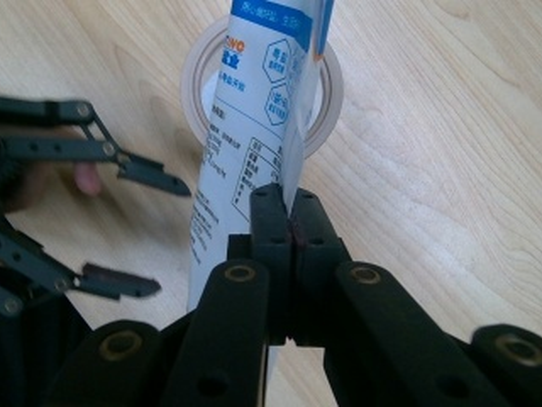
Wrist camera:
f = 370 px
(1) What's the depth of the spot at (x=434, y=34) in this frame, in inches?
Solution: 11.0 inches
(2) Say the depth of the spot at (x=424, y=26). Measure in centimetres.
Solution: 27.8 centimetres
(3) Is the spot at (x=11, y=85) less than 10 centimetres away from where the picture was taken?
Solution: no
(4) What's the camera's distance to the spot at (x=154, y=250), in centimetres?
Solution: 26.5 centimetres
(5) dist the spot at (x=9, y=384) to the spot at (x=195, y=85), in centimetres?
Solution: 29.2 centimetres
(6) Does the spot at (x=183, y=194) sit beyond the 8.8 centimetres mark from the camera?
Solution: yes
